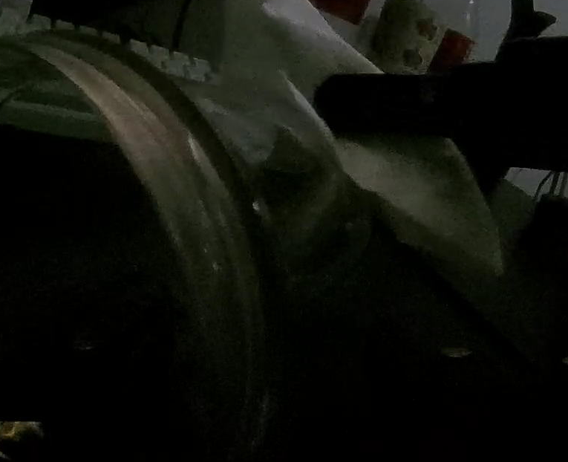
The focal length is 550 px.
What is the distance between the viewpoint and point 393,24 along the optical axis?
0.584 metres

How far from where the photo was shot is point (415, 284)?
0.962 ft

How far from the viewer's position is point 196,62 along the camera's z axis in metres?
0.426

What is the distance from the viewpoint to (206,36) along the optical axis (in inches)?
24.13

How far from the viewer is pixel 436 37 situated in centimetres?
58.6

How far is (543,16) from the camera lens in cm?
66.4

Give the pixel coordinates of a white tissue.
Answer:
(416, 192)

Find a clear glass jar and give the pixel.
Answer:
(69, 243)

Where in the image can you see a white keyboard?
(30, 28)

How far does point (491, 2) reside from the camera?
80.2cm

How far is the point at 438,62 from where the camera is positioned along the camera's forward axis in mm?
633
